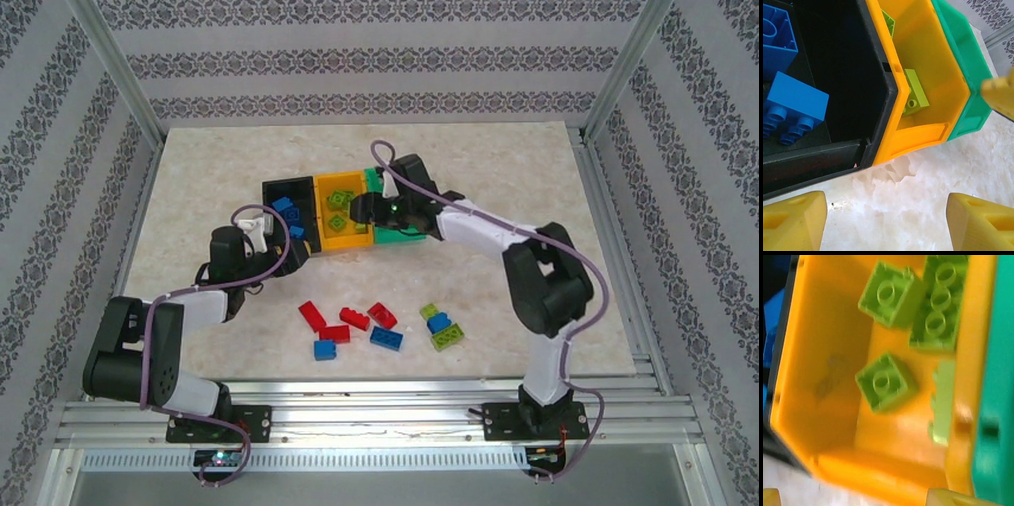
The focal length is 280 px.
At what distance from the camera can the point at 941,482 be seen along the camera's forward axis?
157 millimetres

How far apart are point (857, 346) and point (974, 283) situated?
0.391 ft

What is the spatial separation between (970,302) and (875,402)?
0.340ft

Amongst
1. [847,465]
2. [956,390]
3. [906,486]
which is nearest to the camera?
[956,390]

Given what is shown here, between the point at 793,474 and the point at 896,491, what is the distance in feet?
0.473

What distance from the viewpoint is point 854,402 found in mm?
221

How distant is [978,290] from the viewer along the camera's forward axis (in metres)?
0.117

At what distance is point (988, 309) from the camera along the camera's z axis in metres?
0.114

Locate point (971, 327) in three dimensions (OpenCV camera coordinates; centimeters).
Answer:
(3.2, -2.1, 11.4)

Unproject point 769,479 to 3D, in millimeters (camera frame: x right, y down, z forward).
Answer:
(-126, 106, 278)

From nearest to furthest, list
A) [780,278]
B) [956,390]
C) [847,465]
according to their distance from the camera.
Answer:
[956,390] < [847,465] < [780,278]

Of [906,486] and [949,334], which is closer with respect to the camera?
[906,486]

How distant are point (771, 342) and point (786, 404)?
0.099 meters

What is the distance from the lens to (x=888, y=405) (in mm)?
199

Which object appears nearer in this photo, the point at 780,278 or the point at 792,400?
the point at 792,400

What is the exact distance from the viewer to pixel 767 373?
0.937ft

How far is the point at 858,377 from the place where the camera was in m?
0.204

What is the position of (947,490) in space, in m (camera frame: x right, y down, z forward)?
(0.018, 0.034, 0.087)

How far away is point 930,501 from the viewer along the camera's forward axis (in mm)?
90

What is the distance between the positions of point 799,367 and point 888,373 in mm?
61

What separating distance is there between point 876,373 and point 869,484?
0.077 metres

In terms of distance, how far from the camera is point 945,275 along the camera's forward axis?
0.189 m

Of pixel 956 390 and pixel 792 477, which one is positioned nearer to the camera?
pixel 956 390
